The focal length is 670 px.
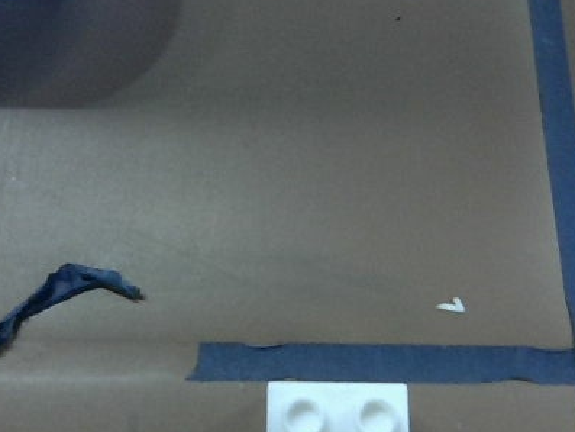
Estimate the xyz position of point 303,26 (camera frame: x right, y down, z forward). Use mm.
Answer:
(5, -58, 210)

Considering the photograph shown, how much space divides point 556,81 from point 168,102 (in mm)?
116

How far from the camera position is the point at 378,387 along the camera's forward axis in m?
0.15

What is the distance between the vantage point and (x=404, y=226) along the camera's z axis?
18.8 centimetres

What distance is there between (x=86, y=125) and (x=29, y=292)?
0.165 feet

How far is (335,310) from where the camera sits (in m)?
0.18

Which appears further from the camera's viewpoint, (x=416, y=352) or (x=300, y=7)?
(x=300, y=7)

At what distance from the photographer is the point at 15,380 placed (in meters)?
0.17

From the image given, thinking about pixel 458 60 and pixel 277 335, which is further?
pixel 458 60

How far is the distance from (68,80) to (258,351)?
97mm

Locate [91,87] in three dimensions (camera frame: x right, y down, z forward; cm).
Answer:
(-5.7, -3.7, 20.0)

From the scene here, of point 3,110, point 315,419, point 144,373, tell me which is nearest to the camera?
point 315,419

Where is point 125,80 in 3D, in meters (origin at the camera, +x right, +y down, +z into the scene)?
(-0.048, -0.040, 0.201)

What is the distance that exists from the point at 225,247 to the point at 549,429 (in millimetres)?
97

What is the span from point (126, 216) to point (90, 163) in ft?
0.06

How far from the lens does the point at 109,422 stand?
16.7 cm

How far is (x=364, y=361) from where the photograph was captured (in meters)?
0.17

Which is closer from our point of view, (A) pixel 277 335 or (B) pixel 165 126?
(A) pixel 277 335

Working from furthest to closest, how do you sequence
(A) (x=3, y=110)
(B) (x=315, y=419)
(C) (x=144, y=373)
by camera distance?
(A) (x=3, y=110) → (C) (x=144, y=373) → (B) (x=315, y=419)

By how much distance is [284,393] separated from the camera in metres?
0.15

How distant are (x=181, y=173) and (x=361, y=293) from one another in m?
0.06

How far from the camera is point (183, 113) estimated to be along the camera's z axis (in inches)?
7.80

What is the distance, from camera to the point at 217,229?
0.611ft
